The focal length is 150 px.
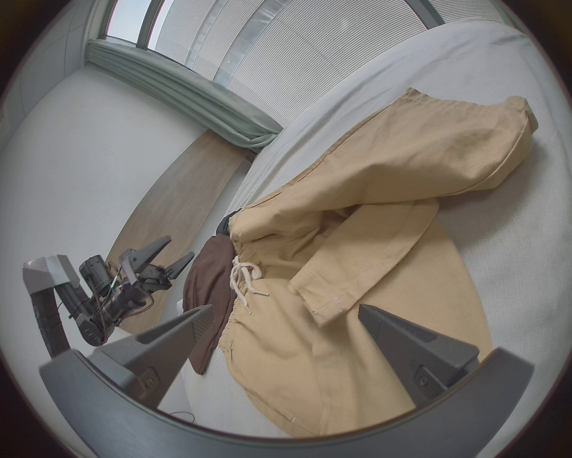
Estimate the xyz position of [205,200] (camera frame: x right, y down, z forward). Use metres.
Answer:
(-0.511, -0.182, 0.906)

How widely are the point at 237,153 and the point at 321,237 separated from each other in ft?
4.05

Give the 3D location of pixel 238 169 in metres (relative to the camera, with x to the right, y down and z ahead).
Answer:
(-0.386, -0.487, 1.174)

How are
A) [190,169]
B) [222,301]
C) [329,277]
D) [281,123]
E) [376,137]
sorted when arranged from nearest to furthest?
[329,277], [376,137], [222,301], [190,169], [281,123]

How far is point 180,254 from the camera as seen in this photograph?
732mm

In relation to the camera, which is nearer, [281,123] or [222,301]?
[222,301]

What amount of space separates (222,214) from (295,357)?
989 millimetres

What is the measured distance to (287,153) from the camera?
1.520 ft

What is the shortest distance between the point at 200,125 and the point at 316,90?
955 millimetres

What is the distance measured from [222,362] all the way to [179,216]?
2.714 feet

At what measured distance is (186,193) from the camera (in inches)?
33.04

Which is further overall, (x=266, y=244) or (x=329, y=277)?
(x=266, y=244)

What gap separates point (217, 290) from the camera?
318 mm

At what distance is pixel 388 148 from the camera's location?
0.518 ft

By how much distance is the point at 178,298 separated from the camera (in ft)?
2.19

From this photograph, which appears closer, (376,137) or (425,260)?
(425,260)

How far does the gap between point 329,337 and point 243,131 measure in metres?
1.28

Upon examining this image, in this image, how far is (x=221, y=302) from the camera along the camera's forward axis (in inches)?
11.75

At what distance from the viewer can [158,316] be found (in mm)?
574

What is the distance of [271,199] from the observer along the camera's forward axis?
352 mm

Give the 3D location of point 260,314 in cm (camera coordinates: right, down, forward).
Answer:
(-3.3, 10.9, 18.3)

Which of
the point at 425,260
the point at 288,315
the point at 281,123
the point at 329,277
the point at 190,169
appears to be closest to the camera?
the point at 425,260

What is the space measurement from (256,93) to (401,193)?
51.97 inches
